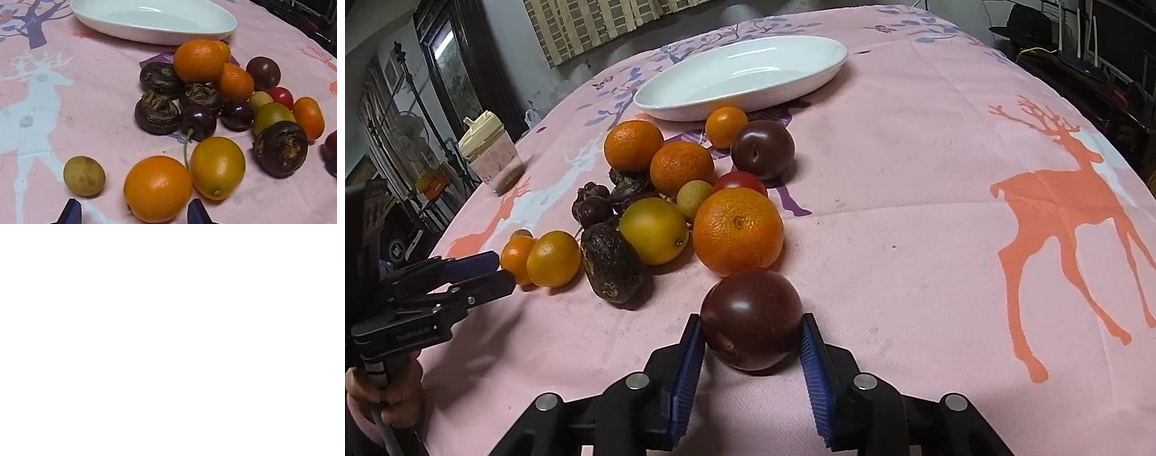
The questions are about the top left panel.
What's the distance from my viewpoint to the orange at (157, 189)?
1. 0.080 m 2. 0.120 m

2. 0.120 m

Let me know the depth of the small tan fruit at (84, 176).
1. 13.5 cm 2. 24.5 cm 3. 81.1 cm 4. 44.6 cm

1. 13.5 cm

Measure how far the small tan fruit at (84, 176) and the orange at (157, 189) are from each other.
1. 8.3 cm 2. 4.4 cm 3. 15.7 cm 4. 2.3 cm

2. 4.4 cm

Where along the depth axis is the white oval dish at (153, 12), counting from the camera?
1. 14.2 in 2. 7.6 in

1. 14.2 in

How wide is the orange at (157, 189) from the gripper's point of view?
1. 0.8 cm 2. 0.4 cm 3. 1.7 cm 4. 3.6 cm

4. 3.6 cm

